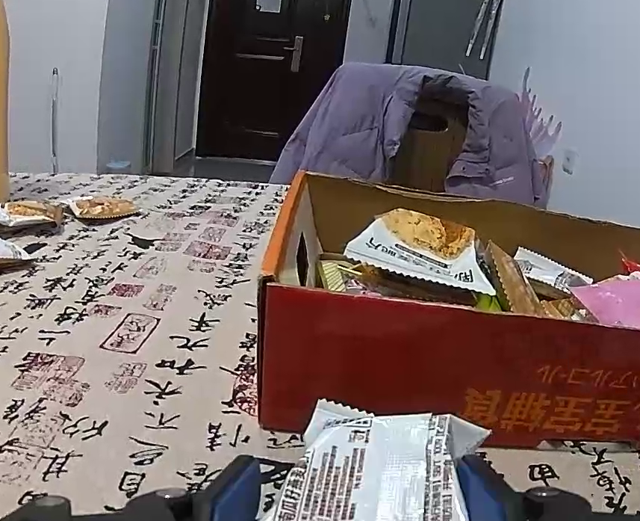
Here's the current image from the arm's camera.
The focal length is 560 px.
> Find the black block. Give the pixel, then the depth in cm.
I can't tell, because I don't see any black block.
> At which pixel can you see the box, and how far away, in cm?
(514, 371), 22.2 cm
